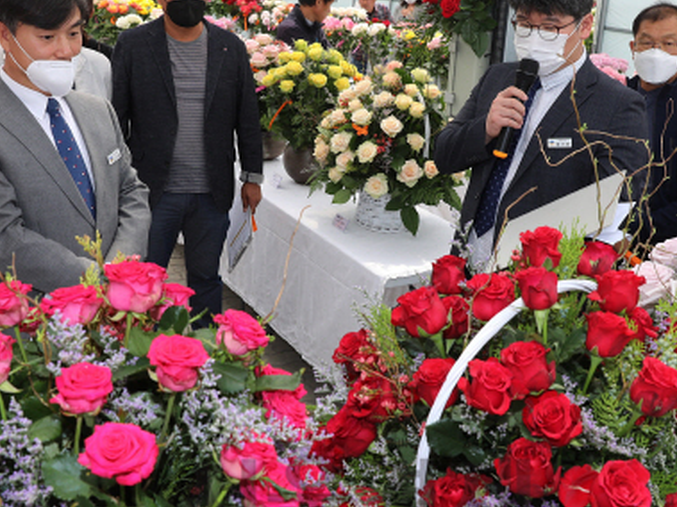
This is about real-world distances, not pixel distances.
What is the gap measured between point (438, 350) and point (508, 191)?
33.7 inches

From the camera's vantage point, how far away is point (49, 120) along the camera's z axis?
5.62 ft

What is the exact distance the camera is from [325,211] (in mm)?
3010

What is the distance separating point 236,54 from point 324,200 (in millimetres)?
765

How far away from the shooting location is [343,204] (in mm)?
2957

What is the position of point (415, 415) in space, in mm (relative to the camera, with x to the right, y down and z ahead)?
(110, 230, 1032)

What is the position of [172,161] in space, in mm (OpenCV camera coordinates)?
(-602, -335, 2605)

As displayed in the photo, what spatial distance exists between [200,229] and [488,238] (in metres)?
1.29

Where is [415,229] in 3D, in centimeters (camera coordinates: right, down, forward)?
(29, -9, 270)

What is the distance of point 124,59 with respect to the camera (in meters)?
2.54

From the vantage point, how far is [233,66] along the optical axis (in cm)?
263

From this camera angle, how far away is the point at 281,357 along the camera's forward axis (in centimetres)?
337

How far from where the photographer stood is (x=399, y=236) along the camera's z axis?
9.09 ft

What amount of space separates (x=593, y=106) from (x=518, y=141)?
0.20 metres

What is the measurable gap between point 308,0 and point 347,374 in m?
4.09

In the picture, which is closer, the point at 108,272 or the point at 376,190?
the point at 108,272

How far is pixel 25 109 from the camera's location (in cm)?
164

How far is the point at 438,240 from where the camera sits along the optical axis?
2.76m

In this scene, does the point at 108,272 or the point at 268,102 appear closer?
the point at 108,272

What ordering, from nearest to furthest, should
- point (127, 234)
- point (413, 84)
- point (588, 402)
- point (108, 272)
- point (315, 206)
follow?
point (108, 272) < point (588, 402) < point (127, 234) < point (413, 84) < point (315, 206)

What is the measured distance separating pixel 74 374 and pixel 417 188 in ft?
6.63

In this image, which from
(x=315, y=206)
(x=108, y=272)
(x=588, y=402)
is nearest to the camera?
(x=108, y=272)
